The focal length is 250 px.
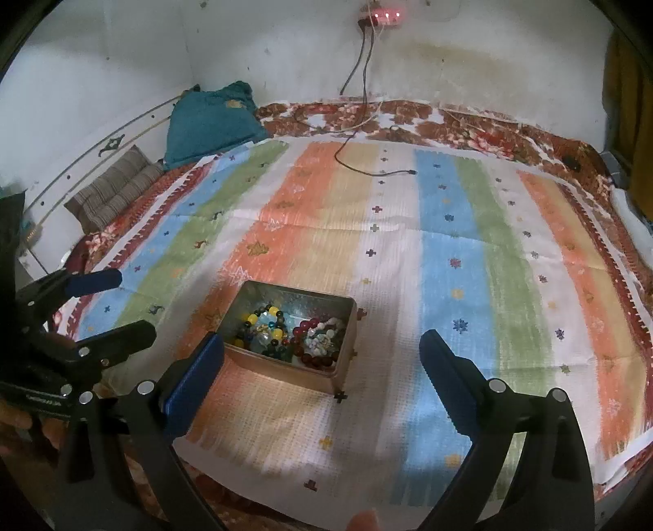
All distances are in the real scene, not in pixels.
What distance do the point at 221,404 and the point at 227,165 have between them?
0.671 meters

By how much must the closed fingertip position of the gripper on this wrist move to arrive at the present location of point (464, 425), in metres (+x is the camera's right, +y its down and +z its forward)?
(0.046, 0.017, -0.066)

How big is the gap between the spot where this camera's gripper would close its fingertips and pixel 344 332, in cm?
17.7

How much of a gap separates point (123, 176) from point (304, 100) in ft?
2.729

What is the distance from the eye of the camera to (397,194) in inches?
19.72

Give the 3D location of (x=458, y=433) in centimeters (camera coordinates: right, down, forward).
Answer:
(14.6, 18.3, 20.3)

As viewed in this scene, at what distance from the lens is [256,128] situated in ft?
2.660

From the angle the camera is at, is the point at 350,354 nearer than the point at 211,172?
Yes

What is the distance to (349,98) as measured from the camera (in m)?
0.896

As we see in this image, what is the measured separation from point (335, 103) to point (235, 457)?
1.156m

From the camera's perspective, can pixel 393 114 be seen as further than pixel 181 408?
Yes

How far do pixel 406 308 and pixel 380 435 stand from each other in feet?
0.555

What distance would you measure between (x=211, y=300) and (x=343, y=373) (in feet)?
0.743

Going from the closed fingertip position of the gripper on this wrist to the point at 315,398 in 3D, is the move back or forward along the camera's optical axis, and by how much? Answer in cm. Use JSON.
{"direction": "forward", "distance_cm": 12.6}

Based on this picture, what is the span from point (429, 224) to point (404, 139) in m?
0.439

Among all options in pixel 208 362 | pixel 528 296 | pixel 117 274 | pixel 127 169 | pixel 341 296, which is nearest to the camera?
pixel 208 362

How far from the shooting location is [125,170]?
65.0 centimetres

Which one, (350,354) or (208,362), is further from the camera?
(350,354)

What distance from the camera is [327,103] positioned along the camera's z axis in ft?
3.026

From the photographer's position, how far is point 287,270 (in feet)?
1.287

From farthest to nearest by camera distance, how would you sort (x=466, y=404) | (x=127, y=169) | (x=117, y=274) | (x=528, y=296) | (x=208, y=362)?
1. (x=127, y=169)
2. (x=528, y=296)
3. (x=117, y=274)
4. (x=208, y=362)
5. (x=466, y=404)

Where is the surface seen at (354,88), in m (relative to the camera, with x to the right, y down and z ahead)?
(0.123, -0.761, 0.867)

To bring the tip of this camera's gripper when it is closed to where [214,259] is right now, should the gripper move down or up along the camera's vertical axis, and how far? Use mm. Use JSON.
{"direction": "up", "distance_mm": 51}

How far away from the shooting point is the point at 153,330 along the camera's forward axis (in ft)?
0.386

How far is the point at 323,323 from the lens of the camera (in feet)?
1.028

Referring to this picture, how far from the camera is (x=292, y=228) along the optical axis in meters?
0.459

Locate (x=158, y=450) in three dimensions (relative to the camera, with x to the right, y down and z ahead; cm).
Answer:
(-4.5, 4.9, 4.2)
